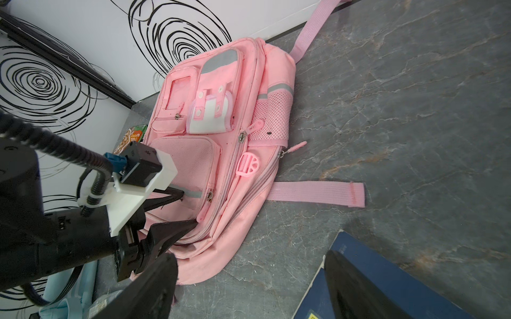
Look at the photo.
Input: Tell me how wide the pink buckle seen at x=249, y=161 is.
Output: Approx. 0.029 metres
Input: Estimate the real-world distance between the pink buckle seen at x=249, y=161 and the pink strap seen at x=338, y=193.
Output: Approx. 0.117 metres
